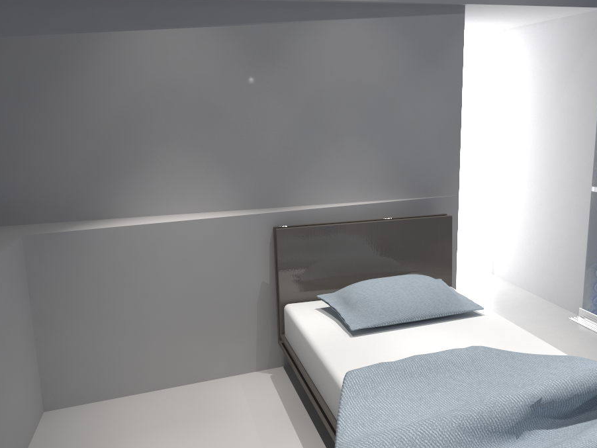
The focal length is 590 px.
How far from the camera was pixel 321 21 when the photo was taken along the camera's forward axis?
318cm

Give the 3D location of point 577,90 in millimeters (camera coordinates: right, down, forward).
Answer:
(1846, -885, 3876)

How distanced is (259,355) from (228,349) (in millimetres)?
191

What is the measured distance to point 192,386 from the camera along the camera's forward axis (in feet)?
10.3

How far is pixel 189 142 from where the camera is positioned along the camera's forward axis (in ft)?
10.2

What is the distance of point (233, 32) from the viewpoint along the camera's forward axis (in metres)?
3.07

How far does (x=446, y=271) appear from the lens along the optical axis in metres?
3.39

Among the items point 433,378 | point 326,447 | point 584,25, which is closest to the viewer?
point 433,378

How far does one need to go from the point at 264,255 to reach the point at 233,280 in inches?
8.4

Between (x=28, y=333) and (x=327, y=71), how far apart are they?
2.02 metres

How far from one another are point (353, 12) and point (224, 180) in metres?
1.16

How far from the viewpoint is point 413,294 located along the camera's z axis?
2.85 meters

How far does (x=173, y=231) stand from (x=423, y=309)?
51.3 inches

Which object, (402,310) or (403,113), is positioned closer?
(402,310)

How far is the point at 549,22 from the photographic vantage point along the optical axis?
4100 millimetres

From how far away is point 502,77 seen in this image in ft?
15.4

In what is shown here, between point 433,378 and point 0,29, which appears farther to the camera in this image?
point 0,29

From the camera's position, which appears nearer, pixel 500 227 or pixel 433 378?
pixel 433 378

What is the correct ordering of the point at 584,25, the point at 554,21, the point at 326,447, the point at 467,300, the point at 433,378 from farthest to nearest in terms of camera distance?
the point at 554,21, the point at 584,25, the point at 467,300, the point at 326,447, the point at 433,378

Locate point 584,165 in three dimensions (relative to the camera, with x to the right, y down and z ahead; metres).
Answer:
(1.89, -0.39, 3.86)

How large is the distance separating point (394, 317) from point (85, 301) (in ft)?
4.94

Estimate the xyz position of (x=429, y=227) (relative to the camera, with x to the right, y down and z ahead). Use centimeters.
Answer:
(74, 2, 332)

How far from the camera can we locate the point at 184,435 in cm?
267
